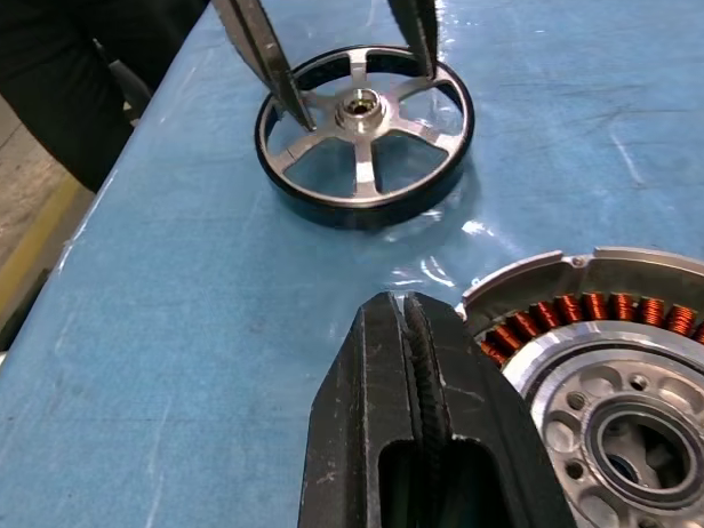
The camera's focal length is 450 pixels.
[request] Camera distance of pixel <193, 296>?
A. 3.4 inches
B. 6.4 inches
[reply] B
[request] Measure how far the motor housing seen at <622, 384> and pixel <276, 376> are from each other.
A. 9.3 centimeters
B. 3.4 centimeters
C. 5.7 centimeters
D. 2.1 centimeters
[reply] A
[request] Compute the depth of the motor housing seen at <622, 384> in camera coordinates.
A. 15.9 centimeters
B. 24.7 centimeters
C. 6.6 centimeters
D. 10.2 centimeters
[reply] D
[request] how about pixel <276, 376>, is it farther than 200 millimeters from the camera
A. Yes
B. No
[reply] B
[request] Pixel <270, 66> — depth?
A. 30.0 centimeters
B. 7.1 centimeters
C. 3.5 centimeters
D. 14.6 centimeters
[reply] D
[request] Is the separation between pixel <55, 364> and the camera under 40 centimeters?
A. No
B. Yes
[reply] B
